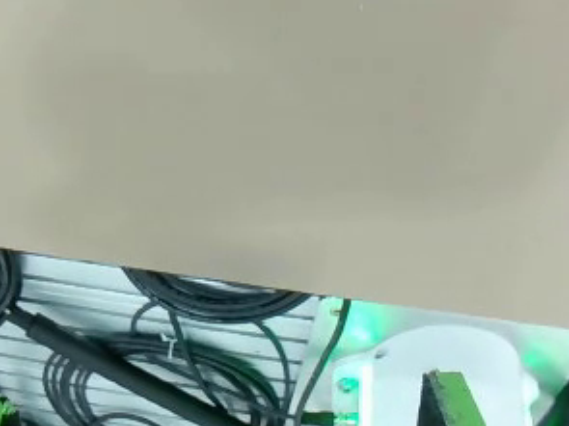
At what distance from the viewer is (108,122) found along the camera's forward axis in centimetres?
28.3

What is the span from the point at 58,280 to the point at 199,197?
0.30 metres

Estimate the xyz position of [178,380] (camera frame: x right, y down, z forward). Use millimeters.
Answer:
(-96, 153, 626)

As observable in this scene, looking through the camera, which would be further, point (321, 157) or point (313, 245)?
point (313, 245)

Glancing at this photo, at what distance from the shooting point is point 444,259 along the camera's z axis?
1.058 ft

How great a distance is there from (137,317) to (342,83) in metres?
0.37

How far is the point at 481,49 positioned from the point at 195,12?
10.7 cm

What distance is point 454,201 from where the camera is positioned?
300 mm

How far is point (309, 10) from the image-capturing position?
0.813ft

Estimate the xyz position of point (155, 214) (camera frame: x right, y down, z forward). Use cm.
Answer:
(-5.8, 0.1, 31.5)

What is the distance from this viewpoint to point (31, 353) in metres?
0.63

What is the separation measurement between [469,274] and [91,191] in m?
0.18

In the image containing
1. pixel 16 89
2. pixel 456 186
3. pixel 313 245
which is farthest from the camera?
pixel 313 245

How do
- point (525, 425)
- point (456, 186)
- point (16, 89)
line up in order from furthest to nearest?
point (525, 425) > point (456, 186) > point (16, 89)

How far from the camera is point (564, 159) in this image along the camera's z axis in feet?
0.93

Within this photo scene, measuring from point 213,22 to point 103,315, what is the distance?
391mm

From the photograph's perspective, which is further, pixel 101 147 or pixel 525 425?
pixel 525 425

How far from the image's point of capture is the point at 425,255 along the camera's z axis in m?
0.32

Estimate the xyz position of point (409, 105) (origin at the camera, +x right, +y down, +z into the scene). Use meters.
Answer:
(0.049, -0.042, 0.271)

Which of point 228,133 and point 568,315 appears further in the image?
point 568,315

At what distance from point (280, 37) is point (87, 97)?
0.08 meters

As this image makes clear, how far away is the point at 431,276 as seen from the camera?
0.33 metres

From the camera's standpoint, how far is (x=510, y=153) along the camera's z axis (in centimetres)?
28.3
